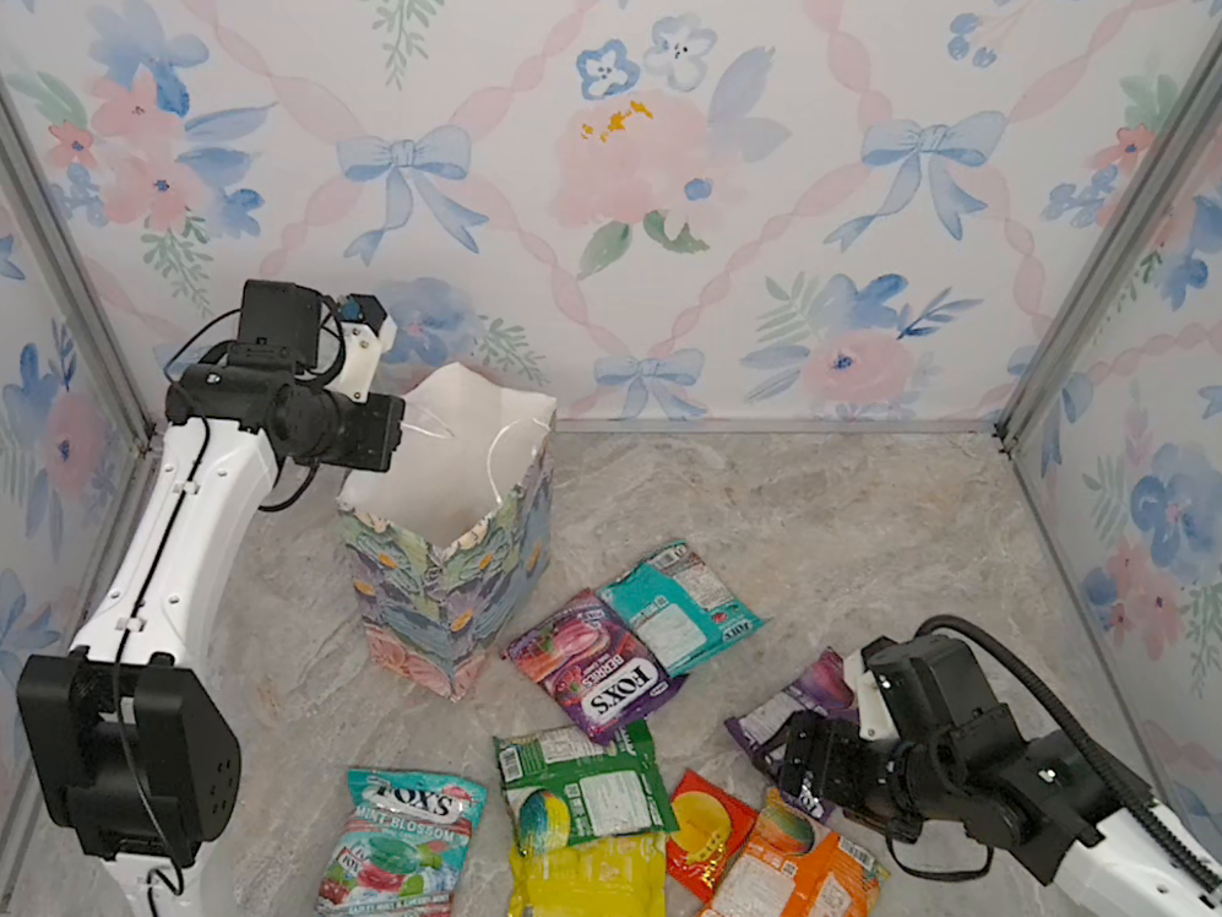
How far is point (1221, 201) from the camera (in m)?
0.91
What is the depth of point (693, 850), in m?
0.86
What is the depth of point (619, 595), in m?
1.04
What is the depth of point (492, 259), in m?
1.07
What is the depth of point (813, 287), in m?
1.11
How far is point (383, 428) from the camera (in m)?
0.77
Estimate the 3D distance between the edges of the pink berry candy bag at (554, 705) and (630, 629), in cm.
12.4
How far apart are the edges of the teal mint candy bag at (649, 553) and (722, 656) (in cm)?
15.2
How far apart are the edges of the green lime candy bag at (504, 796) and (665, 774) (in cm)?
16.3
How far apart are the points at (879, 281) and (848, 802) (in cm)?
67.4
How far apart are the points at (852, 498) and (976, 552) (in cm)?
15.7
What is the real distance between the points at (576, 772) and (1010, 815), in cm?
43.0
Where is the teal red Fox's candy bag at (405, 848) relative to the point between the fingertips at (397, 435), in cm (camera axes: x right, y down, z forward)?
1.1, 38.4, -3.4
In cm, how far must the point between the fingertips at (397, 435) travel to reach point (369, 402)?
10.5
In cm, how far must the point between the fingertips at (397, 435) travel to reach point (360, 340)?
11.9
